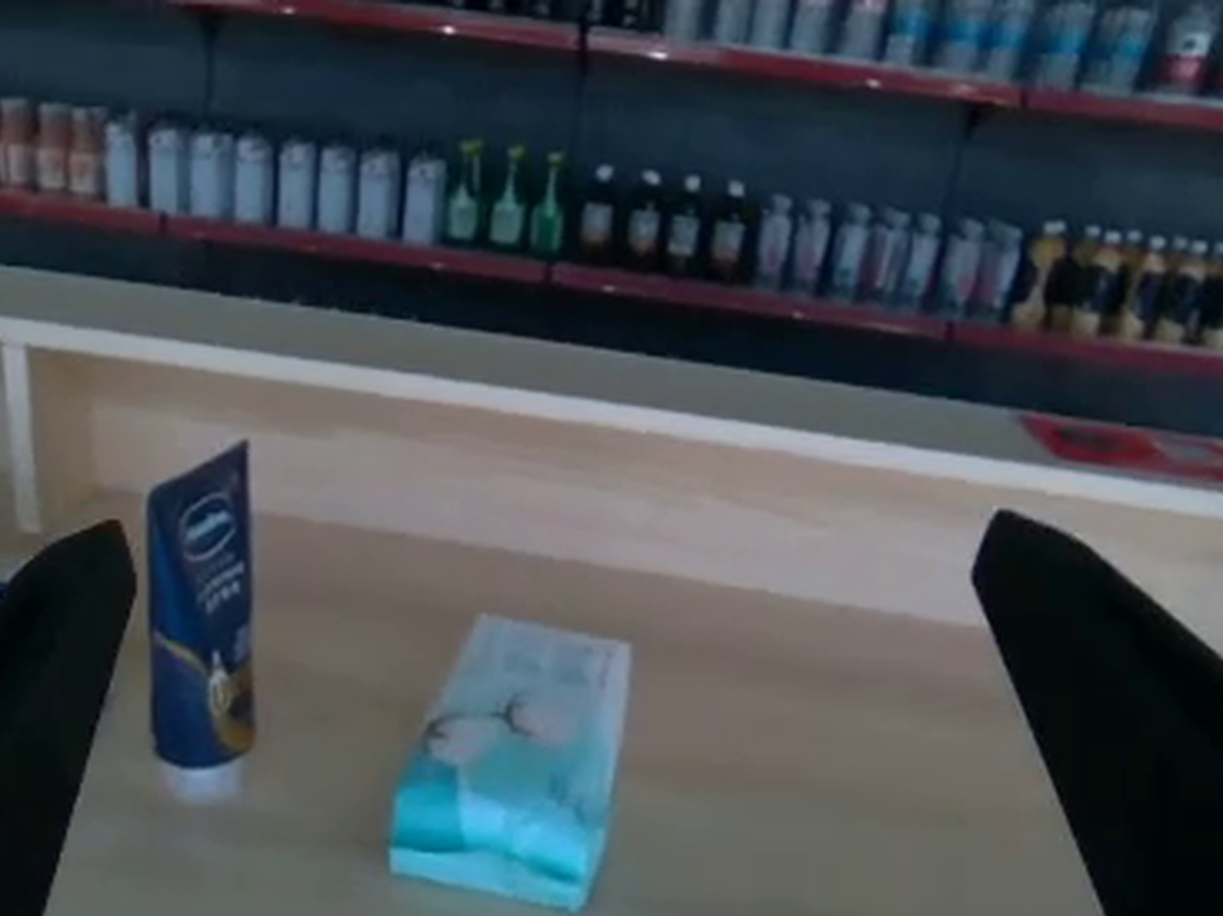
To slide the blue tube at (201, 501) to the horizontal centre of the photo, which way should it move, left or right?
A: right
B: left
A
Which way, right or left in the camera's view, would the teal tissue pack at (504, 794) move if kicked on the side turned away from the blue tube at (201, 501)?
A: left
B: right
A
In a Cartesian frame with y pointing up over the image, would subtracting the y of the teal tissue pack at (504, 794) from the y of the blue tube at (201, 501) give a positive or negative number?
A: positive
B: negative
A
